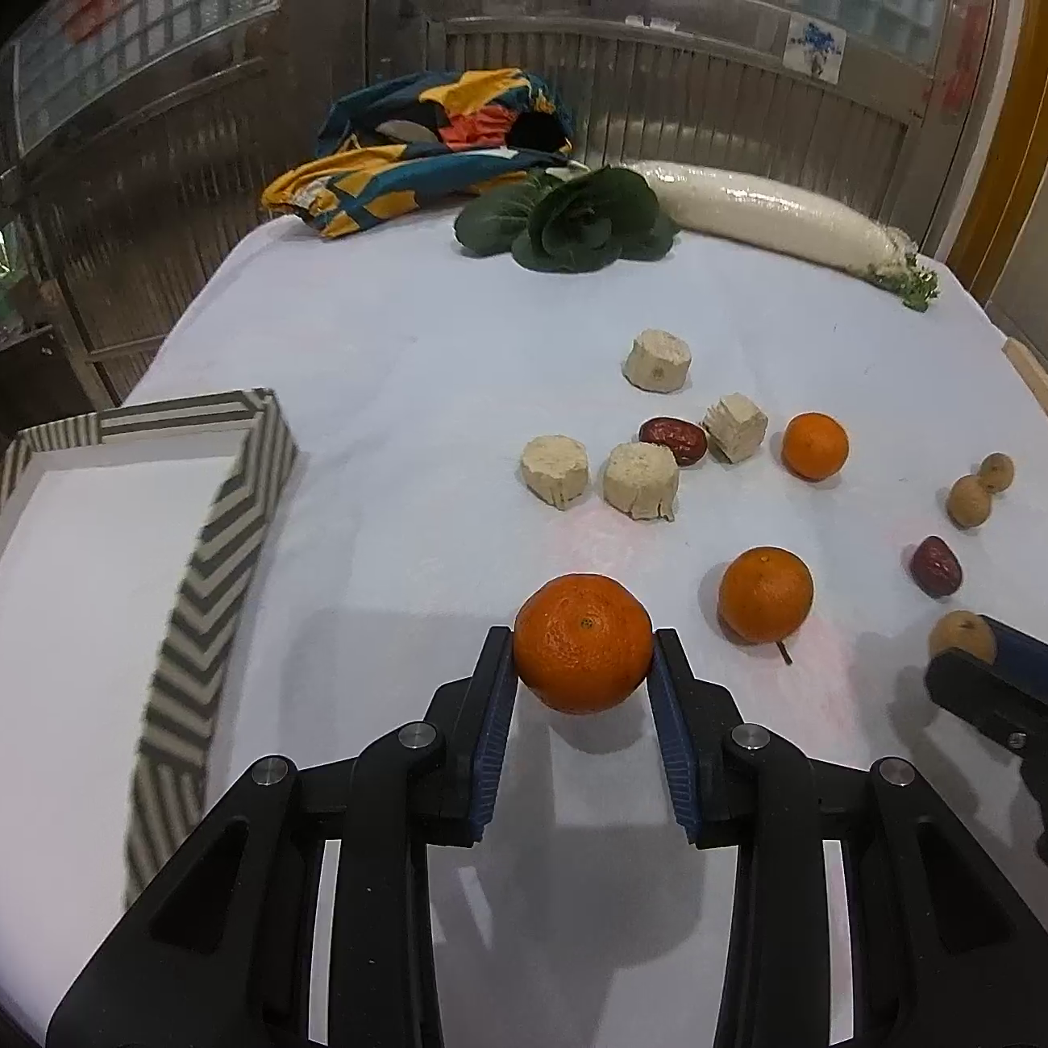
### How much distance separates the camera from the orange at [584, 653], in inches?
I'd estimate 4.1 inches.

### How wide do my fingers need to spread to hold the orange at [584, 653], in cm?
Maybe 3.2 centimetres.

